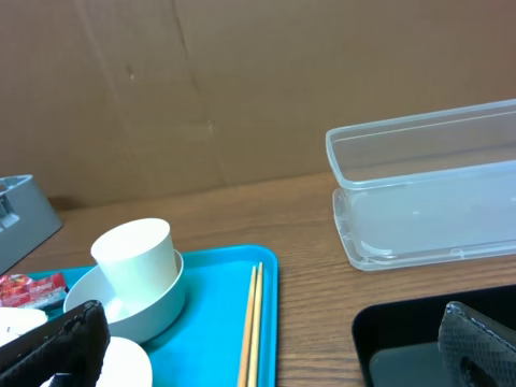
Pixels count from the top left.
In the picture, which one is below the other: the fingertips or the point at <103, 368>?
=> In the picture, the point at <103, 368> is below the fingertips.
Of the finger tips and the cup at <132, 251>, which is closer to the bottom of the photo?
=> The finger tips are nearer the bottom of the photo than the cup at <132, 251>.
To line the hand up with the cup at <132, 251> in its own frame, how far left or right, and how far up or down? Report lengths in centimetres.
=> Move the gripper 13.8 centimetres left and 12.3 centimetres down.
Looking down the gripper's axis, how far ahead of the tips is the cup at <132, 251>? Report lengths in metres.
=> The cup at <132, 251>: 0.214 metres.
